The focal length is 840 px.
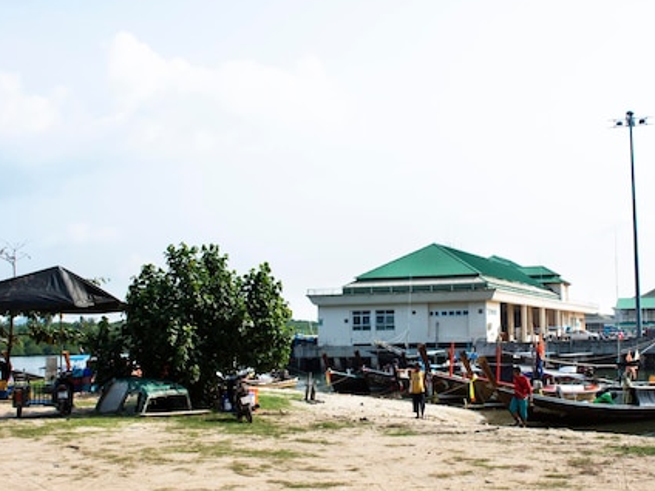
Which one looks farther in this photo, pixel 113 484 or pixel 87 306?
pixel 87 306

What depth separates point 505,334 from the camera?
69.2 m

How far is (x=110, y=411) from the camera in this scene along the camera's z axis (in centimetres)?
1996

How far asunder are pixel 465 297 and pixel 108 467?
50.2 m

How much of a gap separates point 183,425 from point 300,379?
134ft

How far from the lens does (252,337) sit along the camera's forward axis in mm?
21912

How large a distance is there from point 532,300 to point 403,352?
25.9 meters

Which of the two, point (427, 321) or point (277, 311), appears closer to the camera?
point (277, 311)

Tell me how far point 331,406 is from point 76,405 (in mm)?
7391

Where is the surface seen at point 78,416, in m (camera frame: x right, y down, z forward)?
(-5.77, 3.96, 19.67)

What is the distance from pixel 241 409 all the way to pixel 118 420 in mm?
2651

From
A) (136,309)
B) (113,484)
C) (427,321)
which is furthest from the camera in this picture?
(427,321)

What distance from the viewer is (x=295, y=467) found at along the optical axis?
41.5 ft

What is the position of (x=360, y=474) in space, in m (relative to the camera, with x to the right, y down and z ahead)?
(0.48, 3.32, 12.03)

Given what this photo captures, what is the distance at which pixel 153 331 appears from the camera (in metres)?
20.8

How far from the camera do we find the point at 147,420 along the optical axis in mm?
18645

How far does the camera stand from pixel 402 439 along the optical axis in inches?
644

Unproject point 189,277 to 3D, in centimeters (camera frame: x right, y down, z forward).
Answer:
(-355, 83, 2184)

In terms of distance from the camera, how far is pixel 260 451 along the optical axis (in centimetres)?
1420

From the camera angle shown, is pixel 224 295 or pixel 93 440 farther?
pixel 224 295

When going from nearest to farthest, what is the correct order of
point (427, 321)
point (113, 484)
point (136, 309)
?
point (113, 484) < point (136, 309) < point (427, 321)

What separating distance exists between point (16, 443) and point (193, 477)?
15.3 ft

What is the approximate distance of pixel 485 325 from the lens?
61.2m
